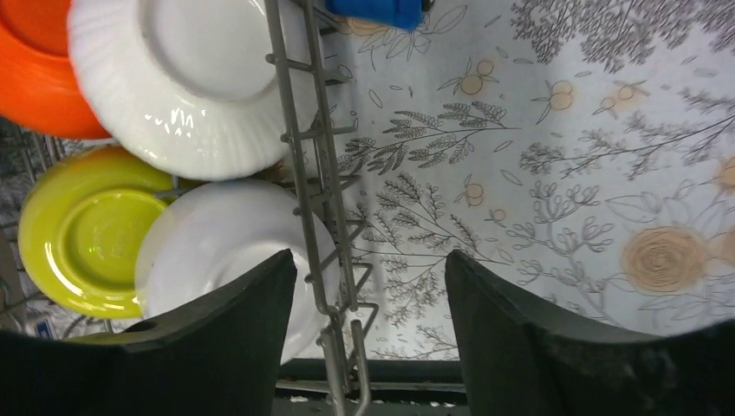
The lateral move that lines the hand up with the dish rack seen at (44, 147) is 27.0 cm to the left.
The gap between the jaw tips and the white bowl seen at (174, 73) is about 10.2 cm.
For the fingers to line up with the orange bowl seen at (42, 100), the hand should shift 16.2 cm to the left.
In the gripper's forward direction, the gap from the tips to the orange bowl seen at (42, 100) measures 7.8 cm.
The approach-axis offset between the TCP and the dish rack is 15.6 cm.
